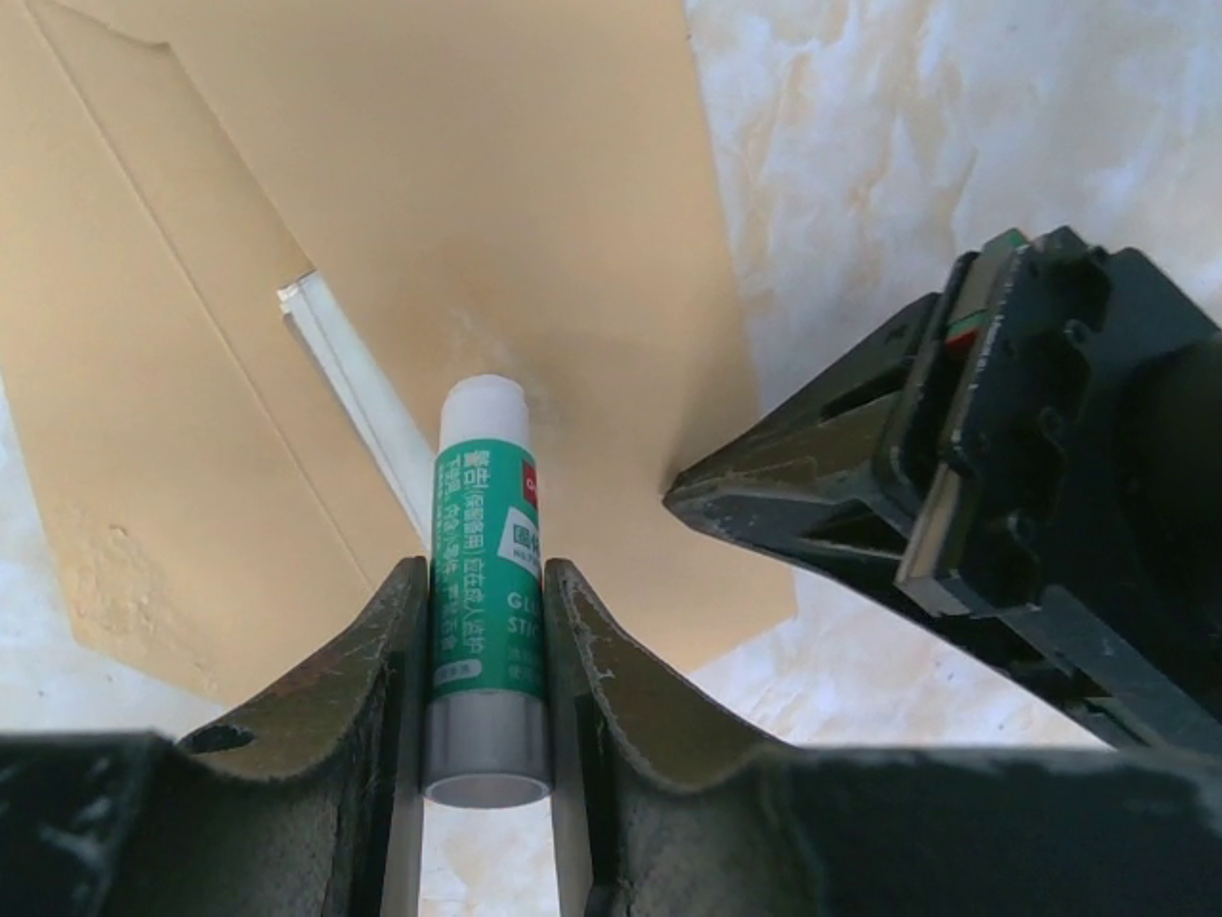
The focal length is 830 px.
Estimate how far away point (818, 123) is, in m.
0.185
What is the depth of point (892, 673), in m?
0.291
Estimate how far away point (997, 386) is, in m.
0.130
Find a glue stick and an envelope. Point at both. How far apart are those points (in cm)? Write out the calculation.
Glue stick: pixel (487, 772), depth: about 11.0 cm
Envelope: pixel (438, 151), depth: about 16.2 cm
Offset in the image plane: about 10.3 cm
Depth offset = 16.2 - 11.0 = 5.2 cm
Total distance = sqrt(offset in the image plane^2 + depth offset^2) = sqrt(10.3^2 + 5.2^2) = 11.5 cm
